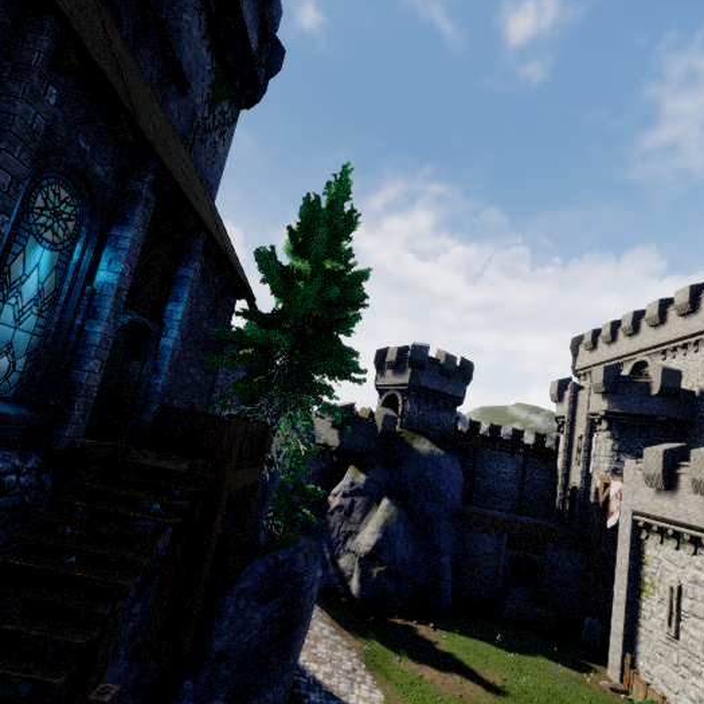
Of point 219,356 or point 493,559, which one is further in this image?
point 493,559

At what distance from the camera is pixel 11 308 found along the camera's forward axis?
6733 millimetres

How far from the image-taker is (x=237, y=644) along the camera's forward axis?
9.88m

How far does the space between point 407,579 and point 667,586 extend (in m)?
13.0

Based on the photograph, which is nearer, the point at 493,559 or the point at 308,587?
the point at 308,587

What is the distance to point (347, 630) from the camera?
2008cm

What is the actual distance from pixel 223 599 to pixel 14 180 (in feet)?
30.2

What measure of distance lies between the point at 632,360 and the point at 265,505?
32172 millimetres

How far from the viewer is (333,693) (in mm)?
15541

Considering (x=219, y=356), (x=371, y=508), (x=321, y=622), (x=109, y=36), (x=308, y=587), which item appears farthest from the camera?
(x=371, y=508)

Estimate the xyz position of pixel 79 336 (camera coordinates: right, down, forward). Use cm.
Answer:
(-501, -26, 813)

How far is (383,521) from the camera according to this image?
26.9 metres

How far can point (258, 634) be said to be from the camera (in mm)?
10261

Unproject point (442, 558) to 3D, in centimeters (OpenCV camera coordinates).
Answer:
(588, 1331, 2713)

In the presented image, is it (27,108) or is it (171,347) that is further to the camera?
(171,347)

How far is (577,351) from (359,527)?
2975 centimetres

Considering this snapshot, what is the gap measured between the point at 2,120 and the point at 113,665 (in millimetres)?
9058

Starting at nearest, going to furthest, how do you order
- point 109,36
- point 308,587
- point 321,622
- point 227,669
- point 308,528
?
point 109,36 < point 227,669 < point 308,587 < point 321,622 < point 308,528

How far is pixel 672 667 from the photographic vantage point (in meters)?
17.7

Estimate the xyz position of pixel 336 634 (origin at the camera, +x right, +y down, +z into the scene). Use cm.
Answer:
(-66, 1283, 1916)

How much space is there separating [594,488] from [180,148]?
104 feet

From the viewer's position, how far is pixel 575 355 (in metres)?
43.4

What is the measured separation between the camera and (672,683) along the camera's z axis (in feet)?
57.5
